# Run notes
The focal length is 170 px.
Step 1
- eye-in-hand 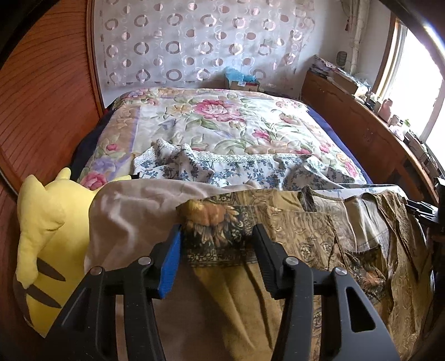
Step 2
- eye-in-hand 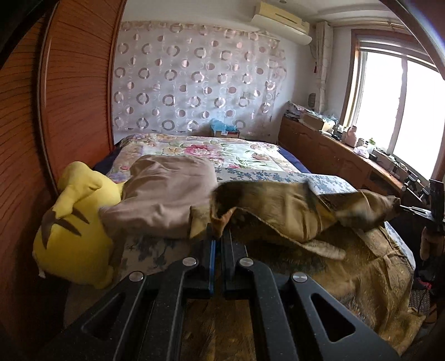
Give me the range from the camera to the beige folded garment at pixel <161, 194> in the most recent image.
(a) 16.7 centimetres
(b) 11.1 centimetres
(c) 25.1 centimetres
c

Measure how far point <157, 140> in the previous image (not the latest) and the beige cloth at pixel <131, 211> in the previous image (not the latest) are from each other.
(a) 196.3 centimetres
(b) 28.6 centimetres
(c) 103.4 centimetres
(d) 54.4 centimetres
d

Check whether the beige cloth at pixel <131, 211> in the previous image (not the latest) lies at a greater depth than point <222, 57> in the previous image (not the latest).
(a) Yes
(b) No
b

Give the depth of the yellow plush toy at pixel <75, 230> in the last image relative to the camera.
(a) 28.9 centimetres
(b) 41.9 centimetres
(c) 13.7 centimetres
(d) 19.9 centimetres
a

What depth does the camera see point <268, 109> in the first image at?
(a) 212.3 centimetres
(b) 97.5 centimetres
b

